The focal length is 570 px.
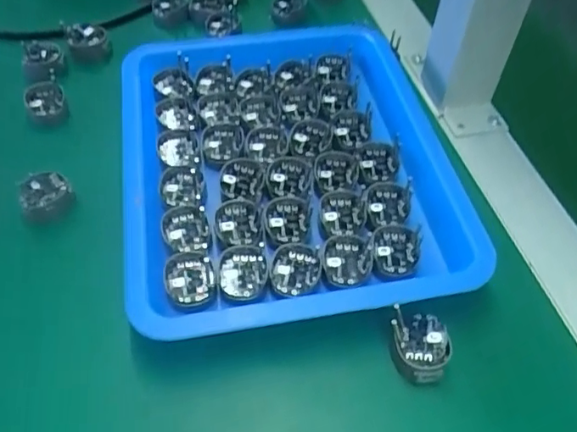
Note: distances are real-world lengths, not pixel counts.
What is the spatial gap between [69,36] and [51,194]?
0.507 feet

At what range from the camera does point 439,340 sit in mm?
256

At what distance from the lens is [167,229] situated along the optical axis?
0.290 metres

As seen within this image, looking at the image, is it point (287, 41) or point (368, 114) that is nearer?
point (368, 114)

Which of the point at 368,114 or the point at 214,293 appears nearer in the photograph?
the point at 214,293

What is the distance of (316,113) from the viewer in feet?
1.185

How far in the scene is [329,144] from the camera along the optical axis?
332mm

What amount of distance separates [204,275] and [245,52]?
170 mm

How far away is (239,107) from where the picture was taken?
354 mm

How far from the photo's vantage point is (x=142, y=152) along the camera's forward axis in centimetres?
32.5

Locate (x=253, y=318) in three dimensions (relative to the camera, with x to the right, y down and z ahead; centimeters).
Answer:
(-1.5, 4.5, 24.7)

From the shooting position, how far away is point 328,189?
0.314 m

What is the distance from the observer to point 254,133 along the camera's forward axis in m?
0.332

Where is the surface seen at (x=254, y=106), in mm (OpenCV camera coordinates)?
(-21, -69, 354)

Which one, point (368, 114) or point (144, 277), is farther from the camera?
point (368, 114)

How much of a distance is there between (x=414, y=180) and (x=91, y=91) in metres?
0.242

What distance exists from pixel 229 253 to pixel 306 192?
5.9cm

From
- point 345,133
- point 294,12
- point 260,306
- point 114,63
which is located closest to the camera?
point 260,306

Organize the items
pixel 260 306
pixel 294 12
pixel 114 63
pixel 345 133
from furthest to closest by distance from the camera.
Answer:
1. pixel 294 12
2. pixel 114 63
3. pixel 345 133
4. pixel 260 306

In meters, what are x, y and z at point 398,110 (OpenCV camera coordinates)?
(0.064, -0.061, 0.328)

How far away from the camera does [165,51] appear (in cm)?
36.6

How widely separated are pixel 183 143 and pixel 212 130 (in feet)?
0.065

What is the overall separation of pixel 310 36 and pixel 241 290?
0.673 feet
